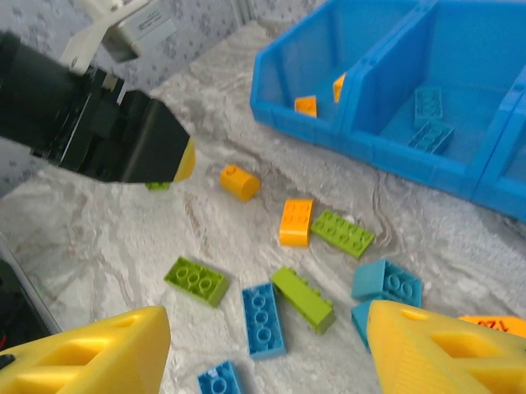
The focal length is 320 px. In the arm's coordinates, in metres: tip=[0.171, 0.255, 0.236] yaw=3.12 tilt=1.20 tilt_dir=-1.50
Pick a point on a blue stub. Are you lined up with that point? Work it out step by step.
Blue stub: at (218, 382)
Where the gripper would land if lowered vertically: below the picture
Error right in the picture ≈ -0.091 m
Error up in the picture ≈ 0.032 m
Picture right, in the arm's axes = (cos(yaw), sin(yaw)) = (cos(3.12), sin(3.12)) = (-1.000, 0.022)
Picture up, in the arm's axes = (-sin(yaw), cos(yaw)) = (-0.022, -1.000)
Move = error right * picture right + error up * picture up = -0.091 * (-1.000, 0.022) + 0.032 * (-0.022, -1.000) = (0.090, -0.034) m
New position = tip + move = (0.171, 0.255) + (0.090, -0.034) = (0.261, 0.221) m
Length of the move = sqrt(0.090^2 + (-0.034)^2) = 0.096 m
Lined up (within 0.02 m)? 0.096 >= 0.02, so no
